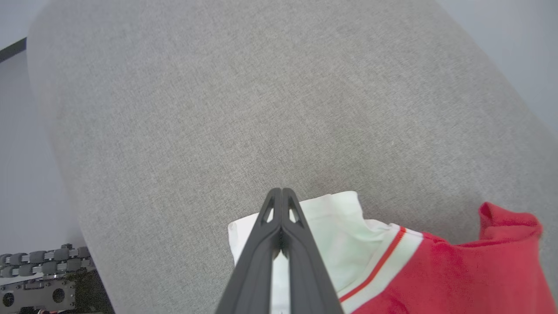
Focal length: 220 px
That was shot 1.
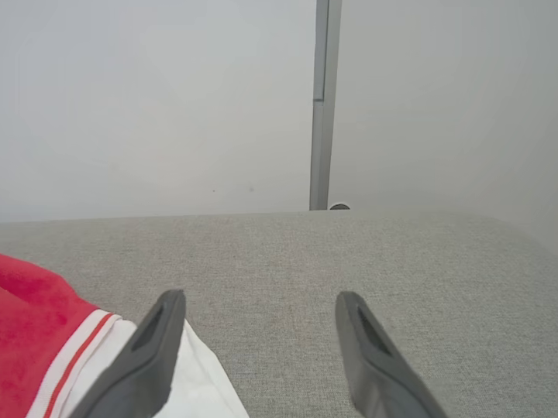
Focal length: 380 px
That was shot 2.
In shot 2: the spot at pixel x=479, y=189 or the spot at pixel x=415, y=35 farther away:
the spot at pixel x=479, y=189
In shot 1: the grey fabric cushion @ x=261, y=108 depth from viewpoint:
20.5 cm
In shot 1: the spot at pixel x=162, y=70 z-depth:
22.3 cm
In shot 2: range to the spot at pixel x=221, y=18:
52.1 cm
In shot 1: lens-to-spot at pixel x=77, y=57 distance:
24.1 cm
